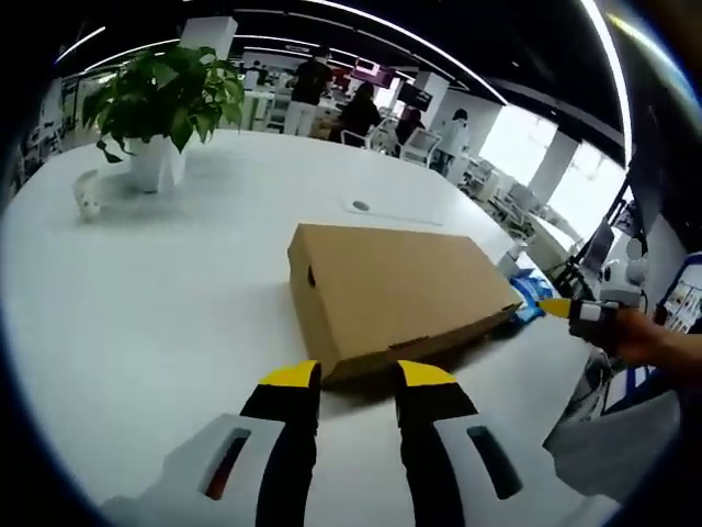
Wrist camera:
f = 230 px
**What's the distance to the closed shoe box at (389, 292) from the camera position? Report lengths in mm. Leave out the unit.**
206

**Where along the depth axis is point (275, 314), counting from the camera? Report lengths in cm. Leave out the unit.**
25.2

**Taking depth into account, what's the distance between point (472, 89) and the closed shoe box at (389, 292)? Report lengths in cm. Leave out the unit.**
711.3

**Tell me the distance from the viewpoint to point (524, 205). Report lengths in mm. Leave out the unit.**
3454

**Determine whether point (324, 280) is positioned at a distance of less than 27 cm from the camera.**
Yep

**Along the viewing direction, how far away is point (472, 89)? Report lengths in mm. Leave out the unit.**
4501

